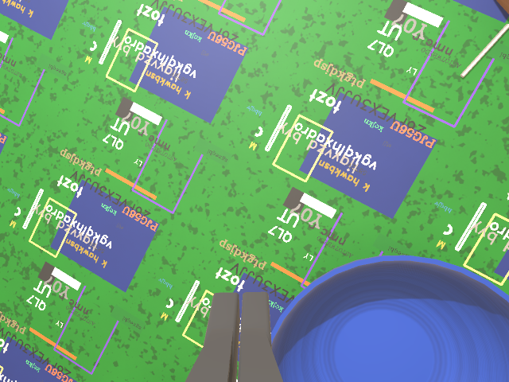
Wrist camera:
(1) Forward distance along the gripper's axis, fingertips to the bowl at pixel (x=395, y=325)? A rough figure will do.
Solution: 0.13 meters in the pointing direction.
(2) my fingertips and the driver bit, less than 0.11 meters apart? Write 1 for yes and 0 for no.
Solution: 0
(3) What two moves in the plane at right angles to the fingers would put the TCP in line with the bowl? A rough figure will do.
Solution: Move 0.11 meters to the right and 0.11 meters down to align with the bowl.
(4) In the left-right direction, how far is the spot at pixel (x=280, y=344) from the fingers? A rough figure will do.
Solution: Roughly 0.02 meters to the right for the spot at pixel (x=280, y=344).
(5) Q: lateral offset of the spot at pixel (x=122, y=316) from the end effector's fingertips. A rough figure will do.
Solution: Just about 0.11 meters to the left.
